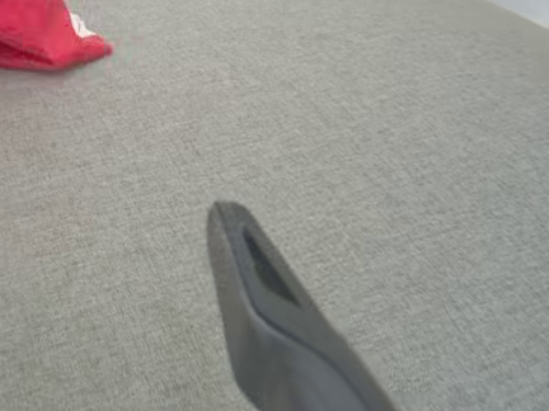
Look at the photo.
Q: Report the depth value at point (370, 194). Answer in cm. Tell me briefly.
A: About 26.3 centimetres from the camera.
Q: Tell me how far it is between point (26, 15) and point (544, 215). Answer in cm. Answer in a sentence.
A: I get 24.3 centimetres.
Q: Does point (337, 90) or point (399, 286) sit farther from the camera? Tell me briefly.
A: Point (337, 90).
